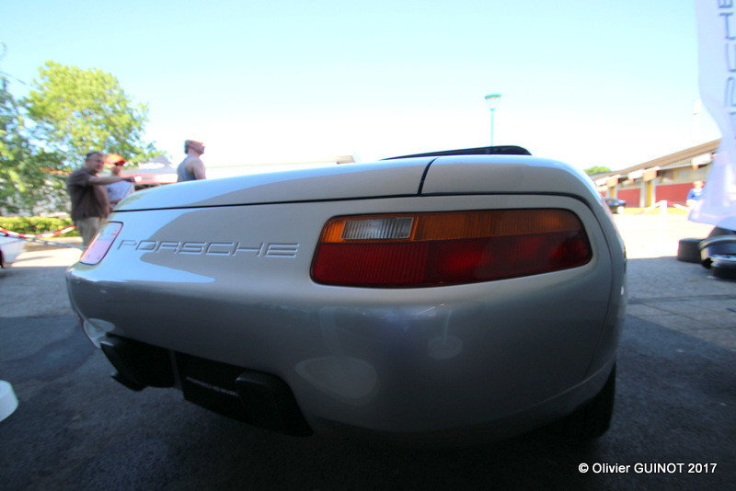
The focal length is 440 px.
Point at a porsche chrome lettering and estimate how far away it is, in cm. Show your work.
Location: (212, 248)
Endpoints: (119, 245), (297, 250)
Apparent size = sqrt((297 - 119)^2 + (250 - 245)^2) = 178 px
Physical size: about 53.0 cm
Distance = focal length * physical size / apparent size = 440 * 53.0 / 178 = 131.0 cm
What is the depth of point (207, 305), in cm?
121.3
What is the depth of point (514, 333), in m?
1.060
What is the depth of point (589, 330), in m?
1.182
